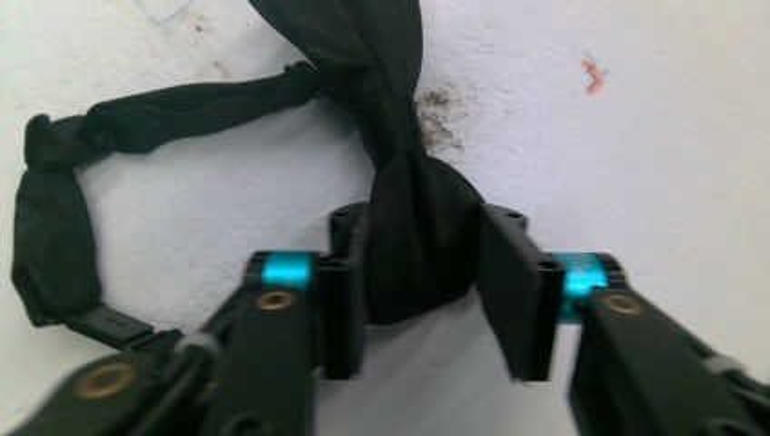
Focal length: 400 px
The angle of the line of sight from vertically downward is 8°.
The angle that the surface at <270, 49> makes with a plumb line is 90°.
